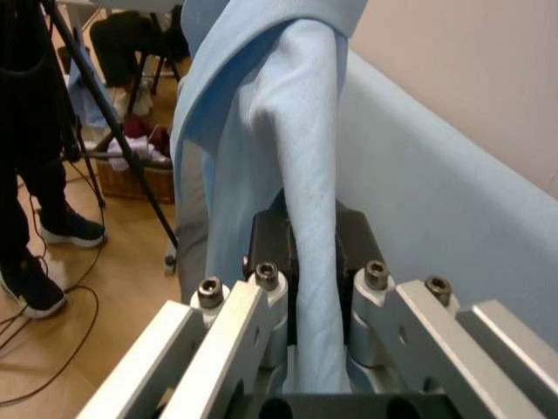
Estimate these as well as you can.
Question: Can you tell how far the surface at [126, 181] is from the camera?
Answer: 56.4 inches

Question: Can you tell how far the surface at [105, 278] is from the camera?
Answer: 46.9 inches

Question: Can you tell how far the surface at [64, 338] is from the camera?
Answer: 40.3 inches

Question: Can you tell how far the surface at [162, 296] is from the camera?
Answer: 45.9 inches

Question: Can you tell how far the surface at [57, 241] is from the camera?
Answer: 49.0 inches

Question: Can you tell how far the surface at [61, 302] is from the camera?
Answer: 42.5 inches

